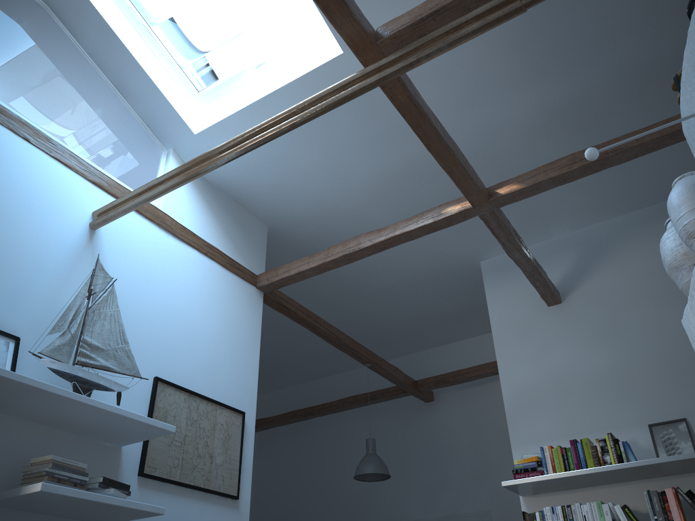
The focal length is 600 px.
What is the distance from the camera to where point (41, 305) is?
353cm

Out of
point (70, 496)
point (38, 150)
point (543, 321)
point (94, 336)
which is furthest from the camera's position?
point (543, 321)

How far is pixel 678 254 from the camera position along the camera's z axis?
1.79 metres

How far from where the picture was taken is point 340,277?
670 cm

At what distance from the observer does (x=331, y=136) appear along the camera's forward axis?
485cm

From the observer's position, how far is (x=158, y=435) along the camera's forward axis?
350 centimetres

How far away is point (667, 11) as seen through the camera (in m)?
3.96

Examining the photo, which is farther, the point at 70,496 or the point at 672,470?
the point at 672,470

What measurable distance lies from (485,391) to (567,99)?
165 inches

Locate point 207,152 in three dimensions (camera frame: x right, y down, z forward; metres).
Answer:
(-0.84, -0.64, 3.59)

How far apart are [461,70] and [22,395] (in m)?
3.44

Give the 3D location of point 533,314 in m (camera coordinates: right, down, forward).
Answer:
(1.82, 0.53, 5.87)

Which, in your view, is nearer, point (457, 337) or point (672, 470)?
point (672, 470)

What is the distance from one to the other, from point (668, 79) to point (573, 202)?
4.82ft

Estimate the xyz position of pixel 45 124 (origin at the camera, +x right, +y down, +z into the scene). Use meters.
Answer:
(-2.03, -0.92, 4.05)

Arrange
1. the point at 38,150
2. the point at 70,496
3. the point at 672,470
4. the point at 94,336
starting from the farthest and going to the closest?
the point at 672,470 → the point at 38,150 → the point at 94,336 → the point at 70,496

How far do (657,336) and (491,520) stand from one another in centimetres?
304

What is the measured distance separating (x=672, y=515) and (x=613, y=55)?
10.7ft

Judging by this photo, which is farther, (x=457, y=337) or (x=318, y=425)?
(x=318, y=425)

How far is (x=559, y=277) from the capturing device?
5896 millimetres

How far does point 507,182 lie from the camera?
4391 mm

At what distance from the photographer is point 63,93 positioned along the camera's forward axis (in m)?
4.27

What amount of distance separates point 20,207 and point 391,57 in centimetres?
237
